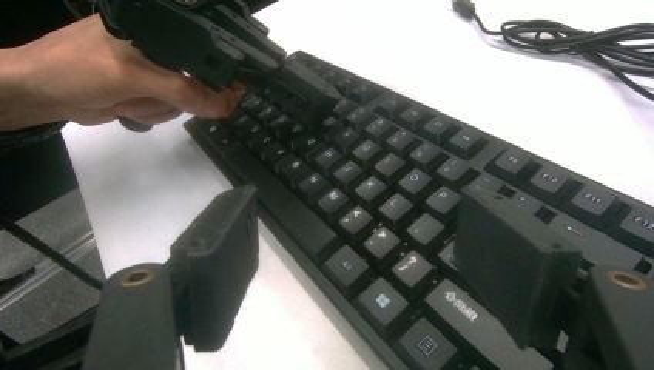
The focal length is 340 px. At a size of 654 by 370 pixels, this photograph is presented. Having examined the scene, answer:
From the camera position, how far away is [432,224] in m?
0.159

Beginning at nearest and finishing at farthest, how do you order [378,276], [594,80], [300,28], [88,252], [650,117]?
[378,276] → [650,117] → [594,80] → [300,28] → [88,252]

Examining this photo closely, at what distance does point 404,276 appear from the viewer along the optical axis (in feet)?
0.477

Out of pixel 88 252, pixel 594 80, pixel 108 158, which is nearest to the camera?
pixel 594 80

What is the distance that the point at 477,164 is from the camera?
17.9 cm

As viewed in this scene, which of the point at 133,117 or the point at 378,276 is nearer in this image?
the point at 378,276

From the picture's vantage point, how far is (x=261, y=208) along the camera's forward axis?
0.658ft

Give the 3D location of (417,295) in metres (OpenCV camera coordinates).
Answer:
(0.039, 0.047, 0.142)

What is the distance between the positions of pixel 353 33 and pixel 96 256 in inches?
45.22

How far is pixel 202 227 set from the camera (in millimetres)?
76

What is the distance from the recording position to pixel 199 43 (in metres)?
0.173

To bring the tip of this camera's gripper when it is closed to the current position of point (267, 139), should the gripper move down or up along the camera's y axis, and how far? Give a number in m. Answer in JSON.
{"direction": "up", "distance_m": 0.038}

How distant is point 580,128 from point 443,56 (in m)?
0.128

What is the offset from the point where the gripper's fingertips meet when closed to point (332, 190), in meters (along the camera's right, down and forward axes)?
(-0.006, -0.003, 0.075)

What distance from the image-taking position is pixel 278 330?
16.4 centimetres

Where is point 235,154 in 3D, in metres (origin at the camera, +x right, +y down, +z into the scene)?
(-0.064, -0.021, 0.234)

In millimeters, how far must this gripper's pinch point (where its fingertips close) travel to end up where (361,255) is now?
59

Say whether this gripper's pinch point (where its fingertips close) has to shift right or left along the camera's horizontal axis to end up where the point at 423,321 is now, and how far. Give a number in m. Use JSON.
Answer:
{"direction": "right", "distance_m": 0.030}

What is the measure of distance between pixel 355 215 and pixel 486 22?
0.256 m

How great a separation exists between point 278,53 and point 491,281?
0.180 m

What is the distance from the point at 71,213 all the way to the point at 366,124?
1445 mm

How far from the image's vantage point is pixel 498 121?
0.733 ft

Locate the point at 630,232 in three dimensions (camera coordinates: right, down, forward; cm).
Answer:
(12.2, 1.9, 13.4)

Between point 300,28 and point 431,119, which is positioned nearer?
point 431,119

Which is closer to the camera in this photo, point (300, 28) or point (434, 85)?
point (434, 85)

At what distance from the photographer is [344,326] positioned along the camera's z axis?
15.7 centimetres

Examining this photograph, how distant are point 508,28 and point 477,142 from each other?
6.41 inches
